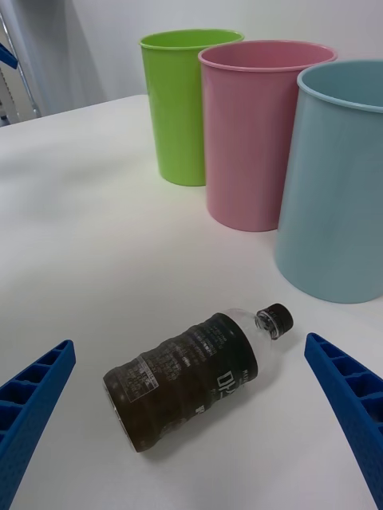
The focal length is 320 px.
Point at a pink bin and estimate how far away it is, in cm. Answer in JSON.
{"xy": [255, 135], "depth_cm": 38.9}
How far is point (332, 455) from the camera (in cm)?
26.4
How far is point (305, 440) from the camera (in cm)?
27.4
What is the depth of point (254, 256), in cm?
44.9
